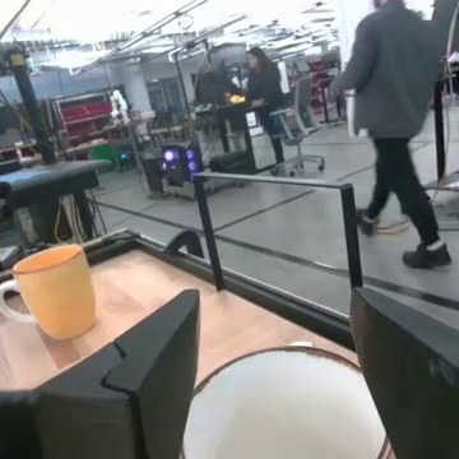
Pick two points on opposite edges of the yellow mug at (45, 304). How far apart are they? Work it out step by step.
True span ≈ 10.7 cm
Edges: (36, 254), (51, 336)
Apparent span = sqrt((51 - 36)^2 + (336 - 254)^2) = 83 px
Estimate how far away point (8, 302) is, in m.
0.681
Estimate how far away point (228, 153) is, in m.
4.964
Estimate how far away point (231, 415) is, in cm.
20.0
